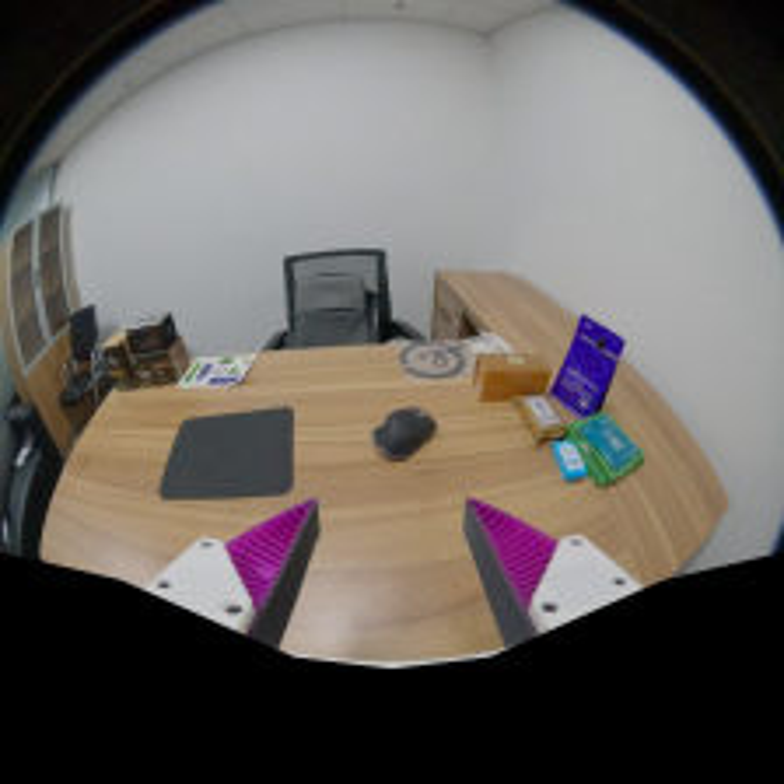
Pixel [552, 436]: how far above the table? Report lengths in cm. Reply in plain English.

Relative to the table, the height of pixel [552, 436] is 1.7 centimetres.

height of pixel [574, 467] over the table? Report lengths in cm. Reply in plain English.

Pixel [574, 467] is 2.2 centimetres above the table.

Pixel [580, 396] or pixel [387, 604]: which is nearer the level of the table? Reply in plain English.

Of pixel [580, 396] and pixel [387, 604], pixel [387, 604] is lower.

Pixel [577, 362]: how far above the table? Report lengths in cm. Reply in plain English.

Measured up from the table, pixel [577, 362] is at 9.6 centimetres.

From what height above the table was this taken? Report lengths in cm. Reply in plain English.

The camera is 37.9 centimetres above the table.

